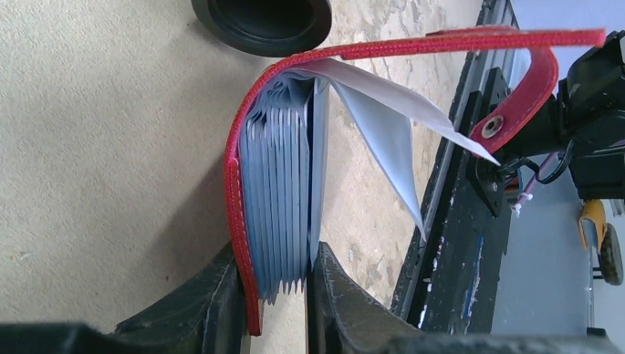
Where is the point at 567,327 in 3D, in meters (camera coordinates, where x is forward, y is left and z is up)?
(0.581, -0.374, -0.221)

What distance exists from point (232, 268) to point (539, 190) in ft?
1.946

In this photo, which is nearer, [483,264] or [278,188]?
[278,188]

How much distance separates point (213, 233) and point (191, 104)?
56 mm

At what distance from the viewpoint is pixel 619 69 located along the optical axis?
34.6cm

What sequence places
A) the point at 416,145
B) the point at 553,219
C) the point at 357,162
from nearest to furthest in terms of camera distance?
1. the point at 357,162
2. the point at 416,145
3. the point at 553,219

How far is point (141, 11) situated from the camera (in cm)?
15.6

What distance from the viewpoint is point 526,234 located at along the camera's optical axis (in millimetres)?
498

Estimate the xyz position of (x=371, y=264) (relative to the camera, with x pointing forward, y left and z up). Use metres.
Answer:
(0.251, -0.037, -0.055)

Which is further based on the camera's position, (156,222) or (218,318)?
(156,222)

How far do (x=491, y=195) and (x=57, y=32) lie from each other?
388 millimetres

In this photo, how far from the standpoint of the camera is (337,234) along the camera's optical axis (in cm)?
22.9

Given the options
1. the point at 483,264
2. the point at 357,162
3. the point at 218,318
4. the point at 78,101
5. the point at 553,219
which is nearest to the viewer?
the point at 218,318

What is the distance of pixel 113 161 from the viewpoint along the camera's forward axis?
0.139 metres

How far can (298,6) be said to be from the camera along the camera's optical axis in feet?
0.546

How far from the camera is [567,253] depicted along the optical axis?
25.79 inches

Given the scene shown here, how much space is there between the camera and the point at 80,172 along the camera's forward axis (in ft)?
0.427

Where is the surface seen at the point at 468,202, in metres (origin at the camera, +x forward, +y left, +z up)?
(0.376, -0.147, -0.024)

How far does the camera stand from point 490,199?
15.85 inches

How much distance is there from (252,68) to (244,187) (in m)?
0.107

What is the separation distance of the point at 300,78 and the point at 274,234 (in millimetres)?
45

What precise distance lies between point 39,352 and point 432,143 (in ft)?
1.128

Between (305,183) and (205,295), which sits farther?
(305,183)
